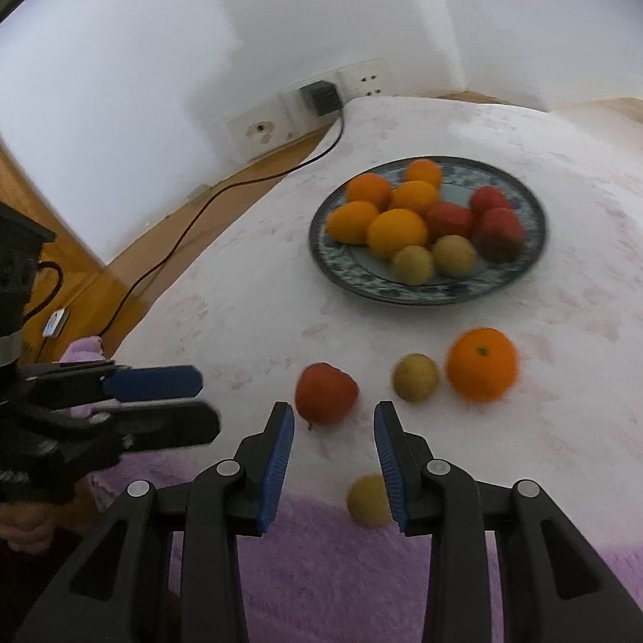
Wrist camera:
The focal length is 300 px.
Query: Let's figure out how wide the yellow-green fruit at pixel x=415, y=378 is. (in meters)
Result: approx. 0.022 m
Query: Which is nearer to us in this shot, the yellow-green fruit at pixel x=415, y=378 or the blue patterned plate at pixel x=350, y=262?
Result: the yellow-green fruit
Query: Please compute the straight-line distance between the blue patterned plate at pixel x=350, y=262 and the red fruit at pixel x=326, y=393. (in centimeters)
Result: approx. 10.4 cm
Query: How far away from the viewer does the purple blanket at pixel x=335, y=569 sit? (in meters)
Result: approx. 0.107 m
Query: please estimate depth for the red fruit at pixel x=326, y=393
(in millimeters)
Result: approx. 140 mm
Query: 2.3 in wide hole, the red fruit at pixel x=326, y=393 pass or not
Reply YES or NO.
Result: YES
